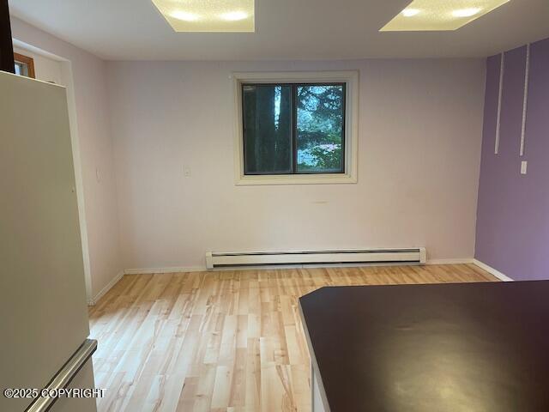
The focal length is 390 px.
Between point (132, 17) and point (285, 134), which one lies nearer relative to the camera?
point (132, 17)

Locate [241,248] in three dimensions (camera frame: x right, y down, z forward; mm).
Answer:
(-355, 456, 4137)

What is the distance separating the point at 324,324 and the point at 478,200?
11.7 feet

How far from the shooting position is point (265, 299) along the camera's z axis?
3.41 metres

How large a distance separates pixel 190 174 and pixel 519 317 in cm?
327

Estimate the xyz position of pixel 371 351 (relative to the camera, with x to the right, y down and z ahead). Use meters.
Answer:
(0.26, 0.39, 1.02)

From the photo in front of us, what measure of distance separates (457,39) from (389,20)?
97 centimetres

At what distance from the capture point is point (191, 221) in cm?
405

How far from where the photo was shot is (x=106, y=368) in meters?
2.41

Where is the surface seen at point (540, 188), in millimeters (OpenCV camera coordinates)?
(2172, -143, 3143)

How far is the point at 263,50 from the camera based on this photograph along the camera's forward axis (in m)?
3.31

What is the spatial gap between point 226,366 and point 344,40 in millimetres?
2521

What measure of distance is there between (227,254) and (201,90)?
1695mm

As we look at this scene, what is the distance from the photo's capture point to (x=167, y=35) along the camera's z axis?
281 cm

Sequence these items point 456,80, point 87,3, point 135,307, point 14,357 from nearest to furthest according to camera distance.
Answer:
point 14,357
point 87,3
point 135,307
point 456,80

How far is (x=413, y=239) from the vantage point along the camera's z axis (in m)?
4.18

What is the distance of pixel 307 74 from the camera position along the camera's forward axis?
12.6ft

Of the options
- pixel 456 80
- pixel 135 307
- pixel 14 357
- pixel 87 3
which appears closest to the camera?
pixel 14 357

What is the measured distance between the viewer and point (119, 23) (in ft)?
8.20

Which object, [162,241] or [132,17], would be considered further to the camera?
[162,241]

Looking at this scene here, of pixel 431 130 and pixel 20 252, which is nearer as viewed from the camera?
pixel 20 252

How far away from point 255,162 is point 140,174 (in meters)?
1.19

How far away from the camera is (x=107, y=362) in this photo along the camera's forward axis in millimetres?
2477
